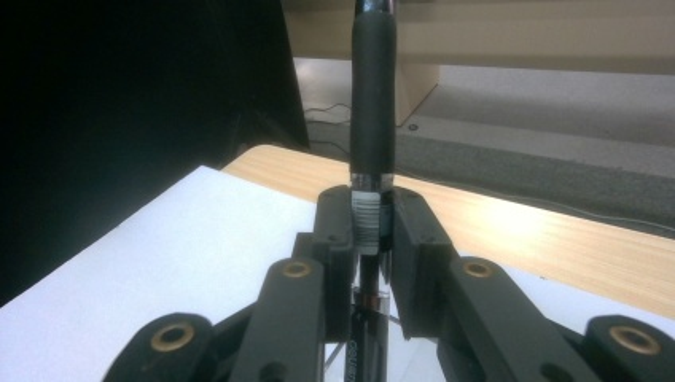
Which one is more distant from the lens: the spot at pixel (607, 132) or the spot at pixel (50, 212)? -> spot at pixel (607, 132)
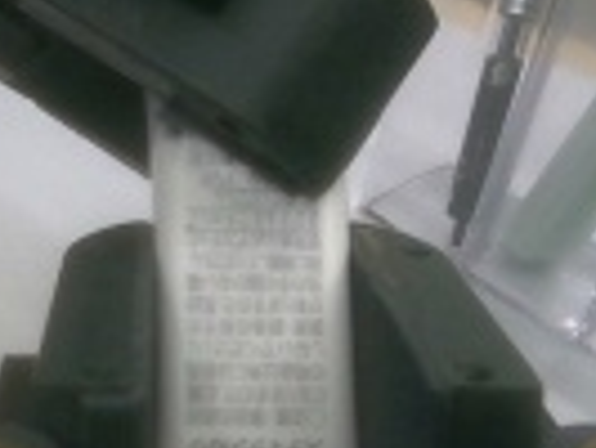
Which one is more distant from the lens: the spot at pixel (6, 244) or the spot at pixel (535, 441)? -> spot at pixel (6, 244)
